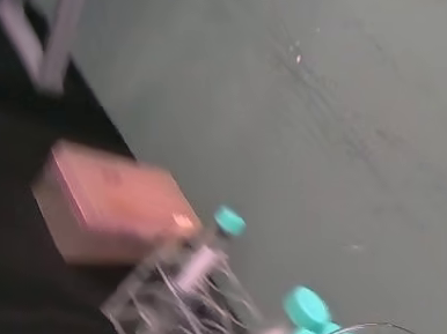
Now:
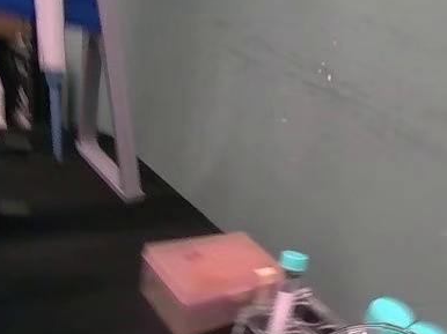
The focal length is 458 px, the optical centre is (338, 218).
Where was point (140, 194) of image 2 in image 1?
[59, 90]
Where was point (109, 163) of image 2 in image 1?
[33, 42]
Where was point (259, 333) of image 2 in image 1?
[166, 281]
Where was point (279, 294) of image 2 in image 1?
[204, 250]
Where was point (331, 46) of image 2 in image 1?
[312, 31]
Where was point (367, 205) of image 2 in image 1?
[288, 195]
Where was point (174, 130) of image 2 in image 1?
[107, 39]
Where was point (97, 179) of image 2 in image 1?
[12, 51]
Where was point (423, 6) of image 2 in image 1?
[413, 34]
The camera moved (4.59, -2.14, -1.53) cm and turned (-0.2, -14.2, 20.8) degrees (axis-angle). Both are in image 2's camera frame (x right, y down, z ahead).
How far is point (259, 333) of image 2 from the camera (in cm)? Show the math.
Same point in image 1: (166, 281)
Lens distortion: small
Without the rotation = (166, 281) rotated by (0.2, 14.2, -20.8) degrees = (315, 310)
Parallax in x = 315 - 259 = 56 px
Pixels from centre = 315 - 338 = -23 px
Depth = (focal length * move right - pixels from centre * move ahead) / parallax = (458 * 4.59 - (-23) * (-1.53)) / 56 = (2102.22 - 35.19) / 56 = 2067.03 / 56 = 36.9 cm
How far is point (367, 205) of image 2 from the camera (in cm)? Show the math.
Same point in image 1: (288, 195)
Lens distortion: small
Without the rotation = (288, 195) rotated by (0.2, 14.2, -20.8) degrees = (394, 192)
Parallax in x = 394 - 367 = 27 px
Pixels from centre = 394 - 338 = 56 px
Depth = (focal length * move right - pixels from centre * move ahead) / parallax = (458 * 4.59 - 56 * (-1.53)) / 27 = (2102.22 - (-85.68)) / 27 = 2187.9 / 27 = 81.0 cm
